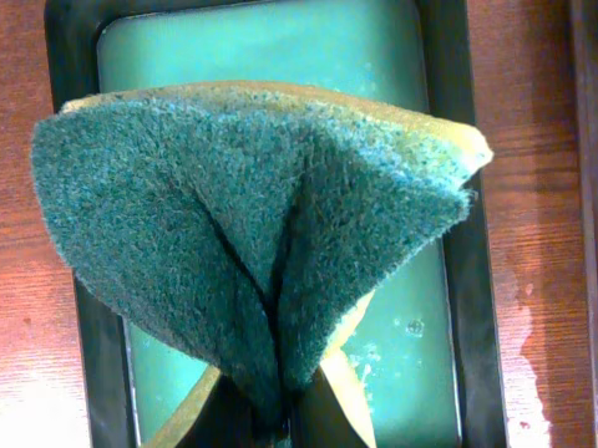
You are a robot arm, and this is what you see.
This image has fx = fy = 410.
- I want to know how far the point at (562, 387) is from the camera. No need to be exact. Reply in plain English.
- 228 mm from the camera.
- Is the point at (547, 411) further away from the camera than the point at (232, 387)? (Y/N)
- Y
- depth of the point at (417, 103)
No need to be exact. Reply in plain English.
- Close to 217 mm.
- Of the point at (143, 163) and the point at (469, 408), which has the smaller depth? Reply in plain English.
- I'd say the point at (143, 163).
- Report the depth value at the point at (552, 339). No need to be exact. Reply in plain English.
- 228 mm, roughly.
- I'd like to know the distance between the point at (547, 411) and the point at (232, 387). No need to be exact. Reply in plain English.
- Approximately 228 mm.
